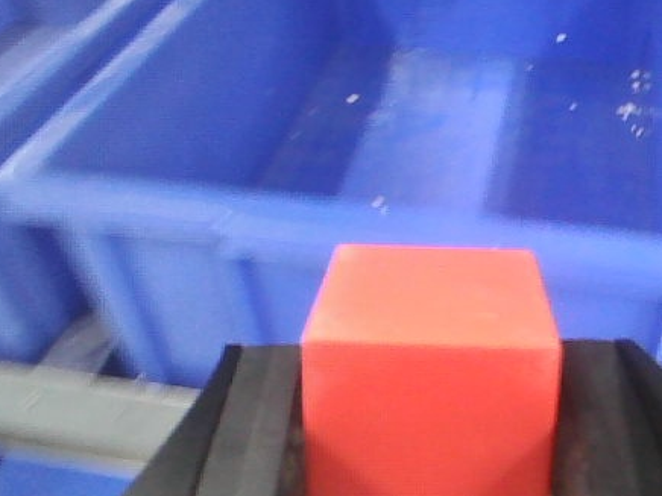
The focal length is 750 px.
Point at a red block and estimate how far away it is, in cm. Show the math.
Location: (430, 399)
Edges: (303, 395), (557, 403)
Size in pixels = √((557 - 303)² + (403 - 395)²) = 254 px
Actual size ≈ 3.4 cm
Distance from the camera = focal length × actual size / size in pixels = 750 × 3.4 / 254 = 10.0 cm
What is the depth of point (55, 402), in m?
0.433
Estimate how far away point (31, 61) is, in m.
0.753
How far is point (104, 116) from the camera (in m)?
0.392
